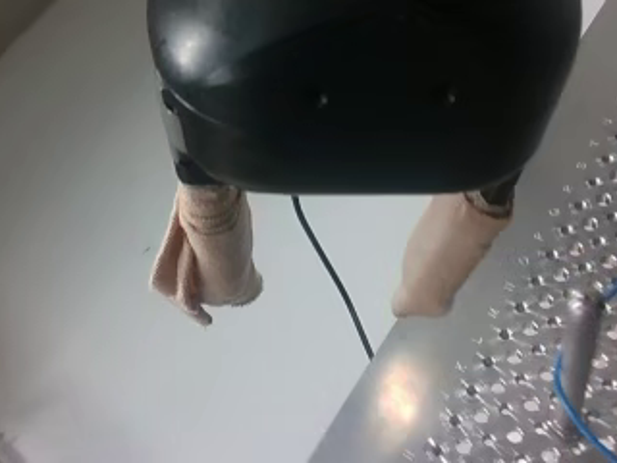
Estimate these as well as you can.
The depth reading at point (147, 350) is 4.1 ft.
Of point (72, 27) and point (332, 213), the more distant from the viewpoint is point (72, 27).
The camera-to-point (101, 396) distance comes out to 4.1 ft.
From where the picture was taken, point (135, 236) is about 4.7 ft away.
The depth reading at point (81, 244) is 4.8 ft.
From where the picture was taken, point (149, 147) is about 5.2 ft away.
